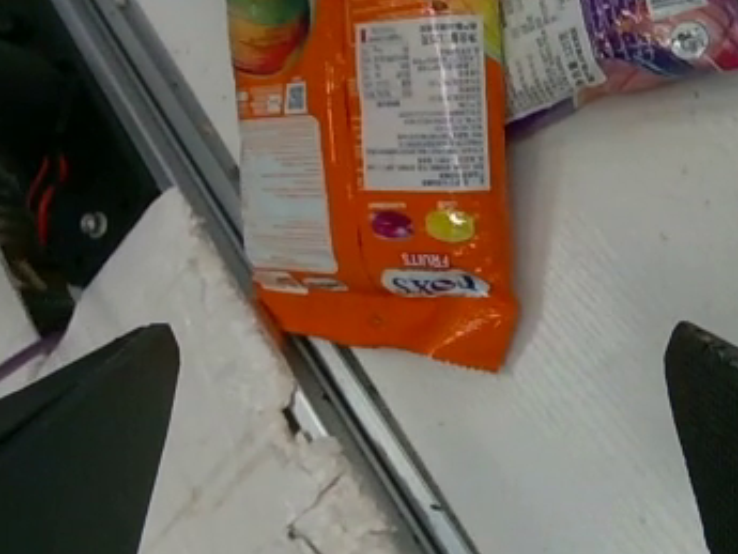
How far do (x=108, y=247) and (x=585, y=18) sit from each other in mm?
261

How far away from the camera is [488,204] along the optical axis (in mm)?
289

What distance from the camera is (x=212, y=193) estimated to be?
401 mm

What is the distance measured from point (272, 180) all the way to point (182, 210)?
80mm

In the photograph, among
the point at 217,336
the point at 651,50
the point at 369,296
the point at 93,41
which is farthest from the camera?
the point at 93,41

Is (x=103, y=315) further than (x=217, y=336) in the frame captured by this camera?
Yes

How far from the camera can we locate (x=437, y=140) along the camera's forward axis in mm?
289

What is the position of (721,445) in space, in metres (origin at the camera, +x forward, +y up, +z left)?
(0.119, -0.024, -0.051)

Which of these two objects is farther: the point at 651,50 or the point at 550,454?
the point at 550,454

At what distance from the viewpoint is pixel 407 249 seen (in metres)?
0.307

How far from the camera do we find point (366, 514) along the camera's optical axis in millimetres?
331

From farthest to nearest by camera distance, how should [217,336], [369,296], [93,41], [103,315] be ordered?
[93,41] > [103,315] > [217,336] > [369,296]

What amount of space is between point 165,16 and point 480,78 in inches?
8.79

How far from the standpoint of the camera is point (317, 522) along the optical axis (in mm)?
341

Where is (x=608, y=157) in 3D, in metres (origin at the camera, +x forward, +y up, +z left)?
(0.295, 0.043, -0.086)

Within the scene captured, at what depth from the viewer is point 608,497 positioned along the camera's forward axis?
0.929 feet

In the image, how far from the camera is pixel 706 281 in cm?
27.1

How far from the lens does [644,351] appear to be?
28.1cm

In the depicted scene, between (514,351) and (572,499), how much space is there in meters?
0.055

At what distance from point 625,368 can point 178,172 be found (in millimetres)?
235

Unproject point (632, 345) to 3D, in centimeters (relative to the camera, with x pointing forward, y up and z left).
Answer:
(28.3, -2.3, -9.0)

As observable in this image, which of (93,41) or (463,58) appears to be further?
(93,41)

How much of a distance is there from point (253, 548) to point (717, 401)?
272mm
